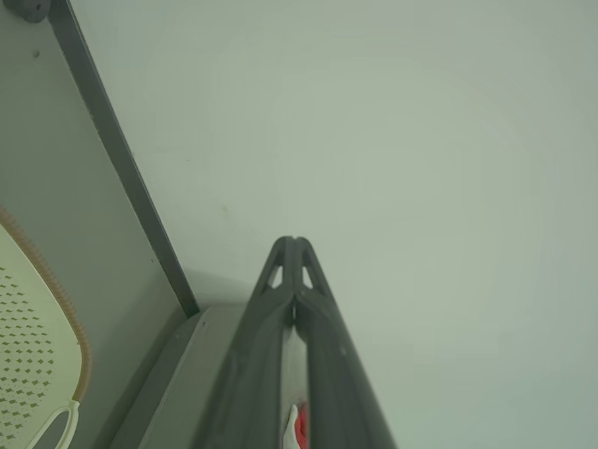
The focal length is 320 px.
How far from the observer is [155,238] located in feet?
2.445

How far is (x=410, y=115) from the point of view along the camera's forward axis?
560 mm

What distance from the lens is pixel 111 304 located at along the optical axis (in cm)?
64.4

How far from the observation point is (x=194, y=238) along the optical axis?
0.733 metres

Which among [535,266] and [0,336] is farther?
[535,266]

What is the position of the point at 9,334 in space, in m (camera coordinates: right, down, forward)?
(-0.375, 0.142, 0.385)

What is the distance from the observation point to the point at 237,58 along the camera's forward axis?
543mm

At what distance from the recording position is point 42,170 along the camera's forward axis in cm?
52.1

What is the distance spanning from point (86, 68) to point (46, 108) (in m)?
0.103

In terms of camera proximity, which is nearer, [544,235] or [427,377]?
[544,235]

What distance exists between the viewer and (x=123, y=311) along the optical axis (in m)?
0.674

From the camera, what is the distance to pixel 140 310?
2.386 ft

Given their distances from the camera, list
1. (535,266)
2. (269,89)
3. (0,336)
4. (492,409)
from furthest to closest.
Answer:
(492,409) → (535,266) → (269,89) → (0,336)

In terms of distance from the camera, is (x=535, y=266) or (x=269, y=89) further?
(x=535, y=266)

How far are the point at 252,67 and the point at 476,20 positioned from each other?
1.144 ft

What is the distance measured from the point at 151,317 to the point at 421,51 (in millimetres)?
784

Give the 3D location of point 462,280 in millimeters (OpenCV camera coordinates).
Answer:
(357, 122, 701)

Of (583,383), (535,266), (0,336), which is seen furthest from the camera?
(583,383)

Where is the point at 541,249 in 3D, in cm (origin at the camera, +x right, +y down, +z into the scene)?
(48.0, 5.0, 63.4)

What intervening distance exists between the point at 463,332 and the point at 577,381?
33.2 cm

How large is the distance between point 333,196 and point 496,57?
13.49 inches

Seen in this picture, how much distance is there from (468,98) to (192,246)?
0.623 m

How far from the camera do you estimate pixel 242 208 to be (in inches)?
26.89
